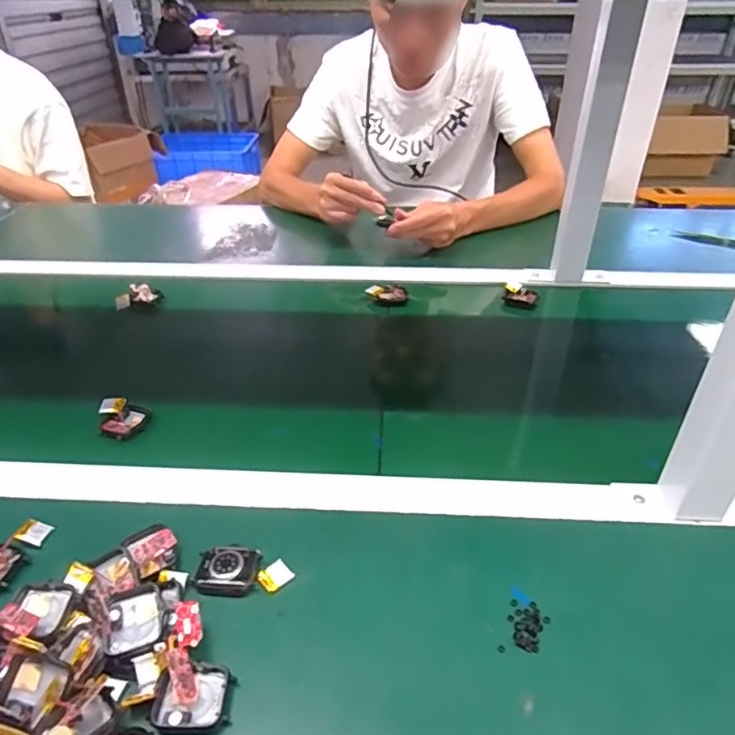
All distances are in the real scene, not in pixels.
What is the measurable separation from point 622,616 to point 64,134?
51.20 inches

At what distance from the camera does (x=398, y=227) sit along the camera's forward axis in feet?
2.806

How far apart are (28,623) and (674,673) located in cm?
42.7

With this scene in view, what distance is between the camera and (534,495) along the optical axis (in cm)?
48.2

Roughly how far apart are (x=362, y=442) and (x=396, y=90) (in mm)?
771

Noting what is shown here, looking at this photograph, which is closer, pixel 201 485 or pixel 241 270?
pixel 201 485

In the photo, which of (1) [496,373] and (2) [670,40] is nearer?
(1) [496,373]

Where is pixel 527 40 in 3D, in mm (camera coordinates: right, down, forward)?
(389, -797, 1359)

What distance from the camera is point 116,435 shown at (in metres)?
0.546

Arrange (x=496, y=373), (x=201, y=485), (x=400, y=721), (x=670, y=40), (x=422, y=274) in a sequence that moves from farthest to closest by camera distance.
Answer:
(x=670, y=40) → (x=496, y=373) → (x=422, y=274) → (x=201, y=485) → (x=400, y=721)

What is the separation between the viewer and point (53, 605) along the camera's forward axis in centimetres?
38.8

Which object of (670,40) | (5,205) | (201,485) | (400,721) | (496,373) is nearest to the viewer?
(400,721)

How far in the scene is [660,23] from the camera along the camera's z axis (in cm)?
212.9

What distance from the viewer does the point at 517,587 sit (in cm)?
41.0

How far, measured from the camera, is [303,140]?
1097mm

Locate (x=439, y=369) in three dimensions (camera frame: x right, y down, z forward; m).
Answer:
(0.161, 0.004, 1.237)

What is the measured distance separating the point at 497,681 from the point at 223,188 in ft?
8.285

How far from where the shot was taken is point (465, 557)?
42.8cm

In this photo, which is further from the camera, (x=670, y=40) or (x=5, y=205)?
(x=670, y=40)

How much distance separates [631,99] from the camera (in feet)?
7.637

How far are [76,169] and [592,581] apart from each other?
1.273 m

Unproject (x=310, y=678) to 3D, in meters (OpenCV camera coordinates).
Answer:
(-0.037, 0.201, 0.361)

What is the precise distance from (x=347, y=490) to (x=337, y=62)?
2.882 ft
